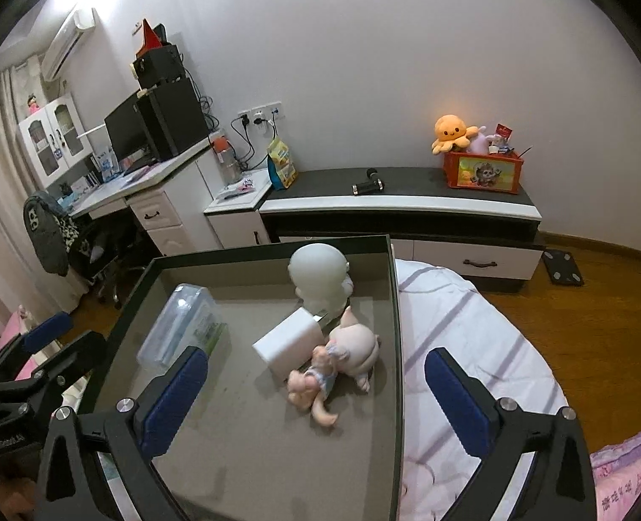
From where this photo was taken, how far away is the spot at pixel column 211, row 219?
(A) 114.1 centimetres (B) 193.0 centimetres (C) 67.5 centimetres
A
How far away from the viewer does the spot at pixel column 255, row 69 sit?
(A) 93.8 centimetres (B) 20.8 centimetres (C) 44.1 centimetres (D) 9.8 centimetres
A
How much more remote from the camera is the spot at pixel column 165, row 173 than the spot at pixel column 390, row 381?
(A) 70.7 centimetres (B) 49.1 centimetres (C) 146.1 centimetres (D) 101.6 centimetres
A
Work out which of the spot at pixel column 325, row 394 and the spot at pixel column 450, row 88 is closer to the camera.
(A) the spot at pixel column 450, row 88 (B) the spot at pixel column 325, row 394
B
What's the depth to the spot at pixel column 403, row 287?
(A) 24.2 centimetres (B) 39.2 centimetres
A
Give the 3D distance separating the spot at pixel column 450, row 88 and the spot at pixel column 403, row 287.
(A) 49.1 centimetres (B) 221.5 centimetres (C) 23.1 centimetres (D) 104.2 centimetres
D
